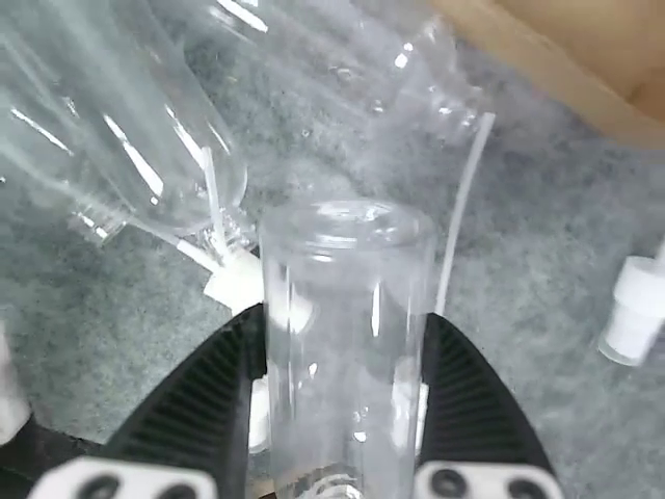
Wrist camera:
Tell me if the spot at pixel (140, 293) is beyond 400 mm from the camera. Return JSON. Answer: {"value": false}
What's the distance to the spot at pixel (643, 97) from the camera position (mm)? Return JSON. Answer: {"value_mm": 167}
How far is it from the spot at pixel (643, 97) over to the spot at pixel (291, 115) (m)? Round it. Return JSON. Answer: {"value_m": 0.13}
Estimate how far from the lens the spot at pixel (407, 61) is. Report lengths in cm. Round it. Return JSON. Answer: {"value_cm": 17}
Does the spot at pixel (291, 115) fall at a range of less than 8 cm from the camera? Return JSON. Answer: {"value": false}
